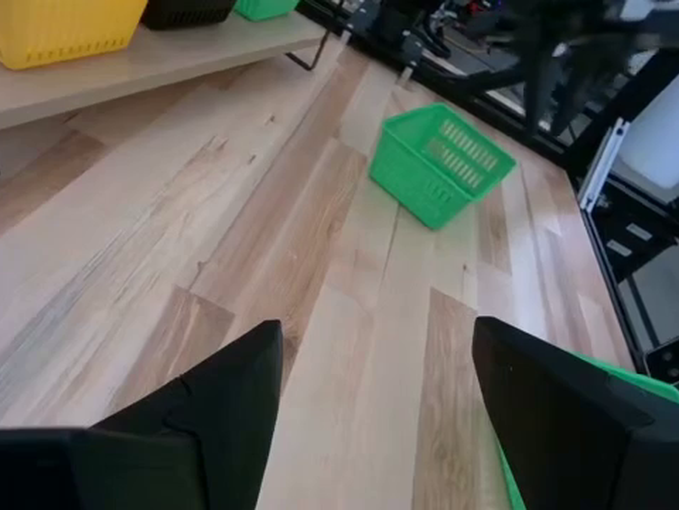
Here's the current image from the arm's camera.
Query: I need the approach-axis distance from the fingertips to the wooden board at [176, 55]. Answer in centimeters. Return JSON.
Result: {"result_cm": 29.2}
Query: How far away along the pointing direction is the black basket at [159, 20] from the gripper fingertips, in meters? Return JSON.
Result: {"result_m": 0.302}
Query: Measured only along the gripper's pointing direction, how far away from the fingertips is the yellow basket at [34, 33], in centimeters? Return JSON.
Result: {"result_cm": 18.2}
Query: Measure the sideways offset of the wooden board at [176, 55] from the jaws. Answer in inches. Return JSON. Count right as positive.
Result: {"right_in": -5.3}
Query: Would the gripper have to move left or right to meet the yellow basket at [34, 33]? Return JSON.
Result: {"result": "left"}
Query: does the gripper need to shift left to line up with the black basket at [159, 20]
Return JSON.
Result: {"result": true}
